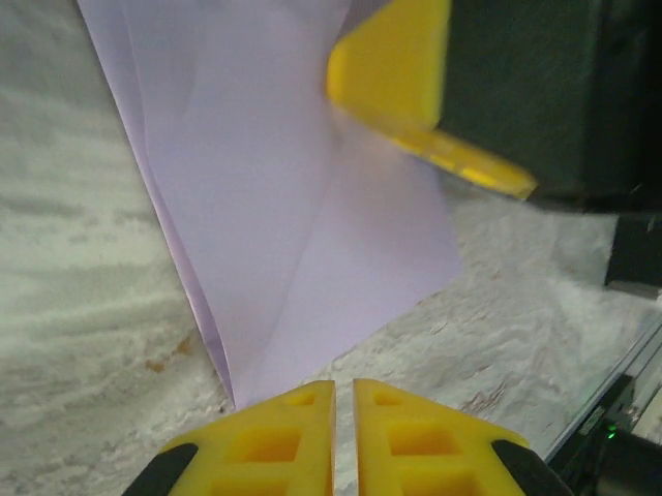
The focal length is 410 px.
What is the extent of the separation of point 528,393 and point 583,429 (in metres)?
0.125

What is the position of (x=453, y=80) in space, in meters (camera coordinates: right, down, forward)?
(0.026, -0.037, 0.088)

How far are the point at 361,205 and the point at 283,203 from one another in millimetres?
30

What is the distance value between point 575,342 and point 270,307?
0.263 meters

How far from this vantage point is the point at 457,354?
185 millimetres

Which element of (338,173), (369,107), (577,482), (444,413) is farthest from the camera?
(577,482)

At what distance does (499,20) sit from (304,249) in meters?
0.075

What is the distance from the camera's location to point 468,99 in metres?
0.088

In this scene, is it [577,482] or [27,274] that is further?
[577,482]

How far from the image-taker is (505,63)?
0.283ft

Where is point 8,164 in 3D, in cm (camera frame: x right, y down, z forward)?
(-6.0, -1.5, 7.4)

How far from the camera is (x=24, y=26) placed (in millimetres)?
73

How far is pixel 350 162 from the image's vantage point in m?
0.127

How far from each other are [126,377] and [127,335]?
10 millimetres

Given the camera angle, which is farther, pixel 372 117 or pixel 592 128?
pixel 372 117

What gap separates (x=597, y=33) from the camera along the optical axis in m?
0.084

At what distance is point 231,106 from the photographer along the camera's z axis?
0.327ft

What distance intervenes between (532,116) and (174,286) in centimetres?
9.0

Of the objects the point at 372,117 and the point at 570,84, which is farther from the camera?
the point at 372,117

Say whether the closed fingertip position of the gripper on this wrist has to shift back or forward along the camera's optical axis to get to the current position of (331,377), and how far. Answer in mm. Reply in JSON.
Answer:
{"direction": "forward", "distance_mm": 42}

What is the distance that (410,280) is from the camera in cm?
15.5

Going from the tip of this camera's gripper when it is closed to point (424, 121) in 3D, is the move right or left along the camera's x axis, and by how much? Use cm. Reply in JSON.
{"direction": "right", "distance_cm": 1.8}

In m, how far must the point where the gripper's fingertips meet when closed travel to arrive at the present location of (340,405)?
0.051

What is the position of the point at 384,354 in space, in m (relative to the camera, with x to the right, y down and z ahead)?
(0.018, 0.040, 0.151)

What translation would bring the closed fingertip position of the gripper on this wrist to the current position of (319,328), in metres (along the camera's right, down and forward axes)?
(-0.007, -0.010, 0.035)

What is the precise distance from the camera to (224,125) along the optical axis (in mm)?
99

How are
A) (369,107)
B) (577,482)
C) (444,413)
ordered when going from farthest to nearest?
(577,482) → (369,107) → (444,413)
